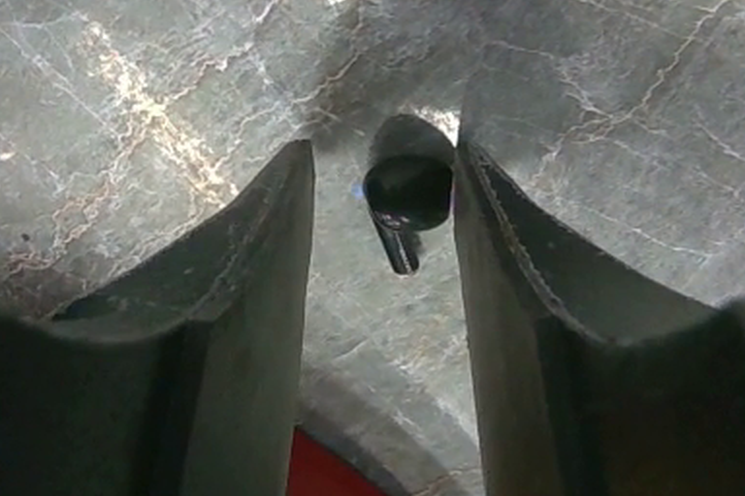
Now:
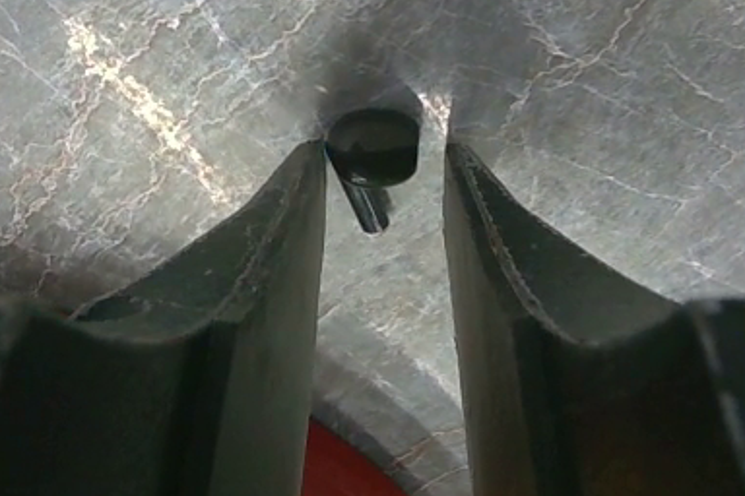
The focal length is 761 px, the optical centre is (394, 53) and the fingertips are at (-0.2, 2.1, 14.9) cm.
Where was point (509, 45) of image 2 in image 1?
[544, 99]
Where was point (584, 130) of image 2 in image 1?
[614, 184]
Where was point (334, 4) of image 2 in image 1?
[377, 54]
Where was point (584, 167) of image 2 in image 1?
[612, 219]
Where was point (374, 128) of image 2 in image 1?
[409, 173]
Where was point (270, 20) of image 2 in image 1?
[315, 66]
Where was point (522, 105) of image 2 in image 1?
[554, 157]
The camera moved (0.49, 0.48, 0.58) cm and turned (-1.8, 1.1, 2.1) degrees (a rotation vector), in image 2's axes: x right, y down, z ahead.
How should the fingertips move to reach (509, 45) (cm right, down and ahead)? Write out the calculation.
Match in image 1: (544, 99)
Lens distortion: small
With the camera's turn undone = (544, 99) rotated by (1.8, -1.1, -2.1) degrees = (530, 70)
Shift in y = 70 - 45 = 25 px
Pixels from centre = 70 - 53 = 17 px
Depth = (focal length * move down - pixels from centre * move ahead) / shift = (761 * 0.48 - 17 * 0.58) / 25 = (365.28 - 9.86) / 25 = 355.42 / 25 = 14.2 cm
Right of the camera = (x - centre x) * depth / focal length = (509 - 394) * 14.2 / 761 = 2.1 cm
Down from the camera = (y - centre y) * depth / focal length = (45 - 53) * 14.2 / 761 = -0.1 cm
From the fingertips = (right, down, depth) - fingertips = (2.1, -0.1, 14.2) - (-0.2, 2.1, 14.9) = (2.3, -2.2, -0.7) cm
Would the fingertips close on that exact spot? no
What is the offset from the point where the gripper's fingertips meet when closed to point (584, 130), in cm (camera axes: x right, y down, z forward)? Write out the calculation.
Match in image 1: (614, 184)
Lens distortion: small
With the camera's turn undone = (614, 184) rotated by (1.8, -1.1, -2.1) degrees = (601, 151)
Shift in y = 151 - 130 = 21 px
Pixels from centre = 151 - 53 = 98 px
Depth = (focal length * move down - pixels from centre * move ahead) / shift = (761 * 0.48 - 98 * 0.58) / 21 = (365.28 - 56.84) / 21 = 308.44 / 21 = 14.7 cm
Right of the camera = (x - centre x) * depth / focal length = (584 - 394) * 14.7 / 761 = 3.7 cm
Down from the camera = (y - centre y) * depth / focal length = (130 - 53) * 14.7 / 761 = 1.5 cm
From the fingertips = (right, down, depth) - fingertips = (3.7, 1.5, 14.7) - (-0.2, 2.1, 14.9) = (3.9, -0.6, -0.2) cm
Would the fingertips close on that exact spot? maybe
